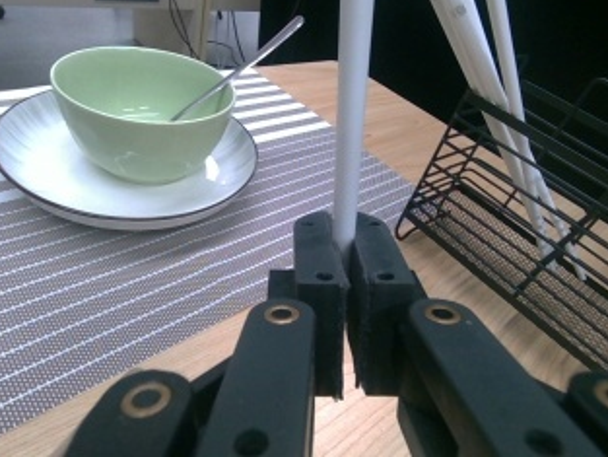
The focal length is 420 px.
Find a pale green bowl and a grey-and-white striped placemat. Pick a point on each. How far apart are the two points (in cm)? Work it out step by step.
Pale green bowl: at (123, 86), depth ≈ 33.0 cm
Grey-and-white striped placemat: at (33, 300), depth ≈ 22.8 cm
Difference across the image ≈ 15.0 cm
Depth difference = 33.0 − 22.8 = 10.2 cm
Distance = √(difference across the image² + depth difference²) = √(15.0² + 10.2²) = 18.1 cm
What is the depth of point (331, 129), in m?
0.46
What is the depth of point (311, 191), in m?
0.36
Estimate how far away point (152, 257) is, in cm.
27.0
